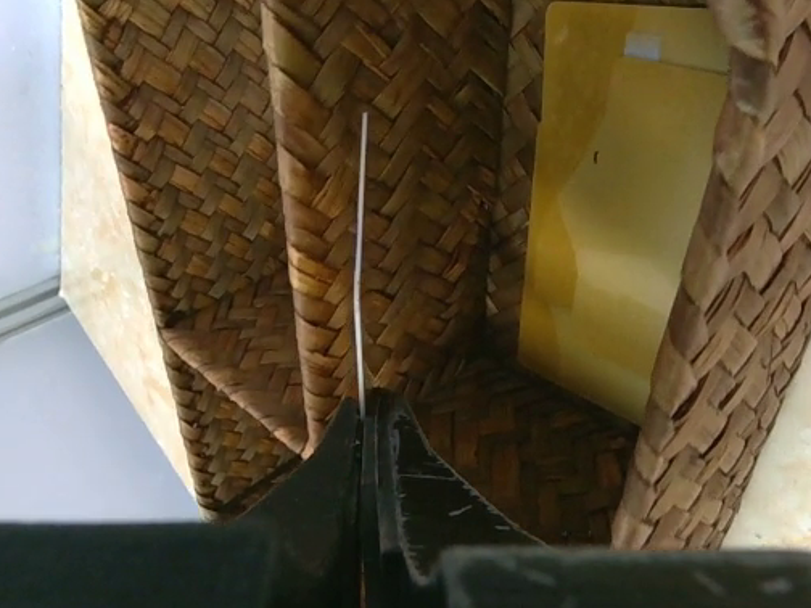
If the goal is to get the brown woven basket seen at <216, 174> farther from the photo's vertical midline, should I tap its left or right side?
right
If one arm comes in from the left edge of the photo and another from the right, which arm is nearer to the brown woven basket seen at <216, 174>, right or left?
left
